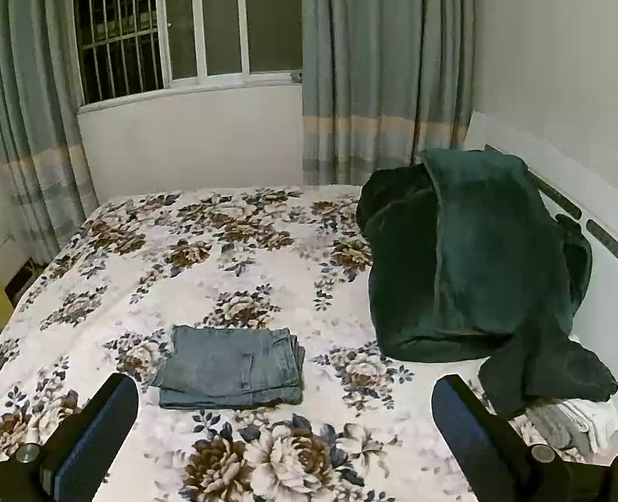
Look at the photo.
Prompt: Taking depth into account, what's the distance between point (88,334) and point (463,54) in m?
Response: About 2.15 m

Prompt: quick check: point (88,334) or point (215,161) closer to cam?
Response: Point (88,334)

Prompt: How much is the distance from point (215,161) to point (549,270) in m?
Response: About 1.73 m

Prompt: Which is closest to the camera between point (414,66) and point (549,270)?
Response: Point (549,270)

Prompt: is point (463,54) closer than 0.83 m to the camera
Response: No

Prompt: How far back from the lens is point (333,197) in m?
Response: About 1.69 m

